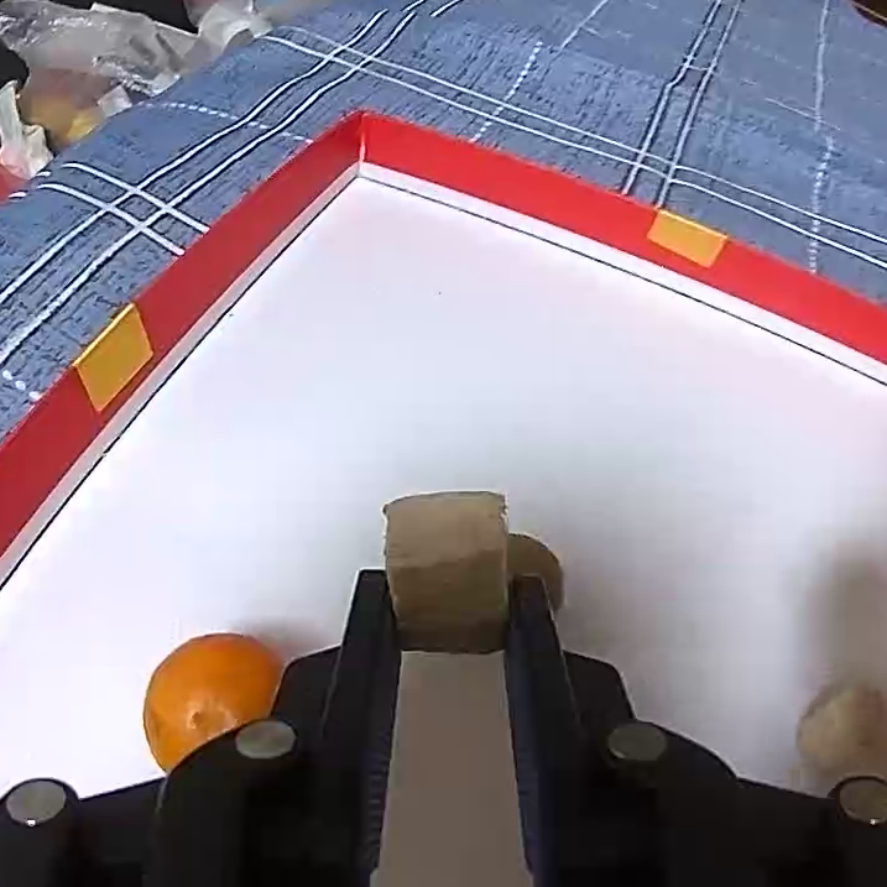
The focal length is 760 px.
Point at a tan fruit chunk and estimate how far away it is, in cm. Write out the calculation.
Position in the image: (444, 570)
Edge pixels: (447, 491), (450, 653)
Size in pixels = sqrt((450 - 447)**2 + (653 - 491)**2) = 162 px
Actual size ~ 2.4 cm
Distance from the camera = focal length * actual size / size in pixels = 760 * 2.4 / 162 = 11.3 cm
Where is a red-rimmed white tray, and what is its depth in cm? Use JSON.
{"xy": [819, 304], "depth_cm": 22.7}
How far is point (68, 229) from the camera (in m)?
0.213
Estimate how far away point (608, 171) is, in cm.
29.4
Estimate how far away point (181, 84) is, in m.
0.298
